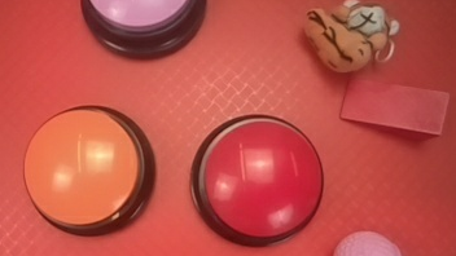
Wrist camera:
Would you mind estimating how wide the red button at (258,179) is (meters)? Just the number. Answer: 0.083
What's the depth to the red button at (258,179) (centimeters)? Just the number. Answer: 27.0
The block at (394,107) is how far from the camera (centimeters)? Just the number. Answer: 30.2
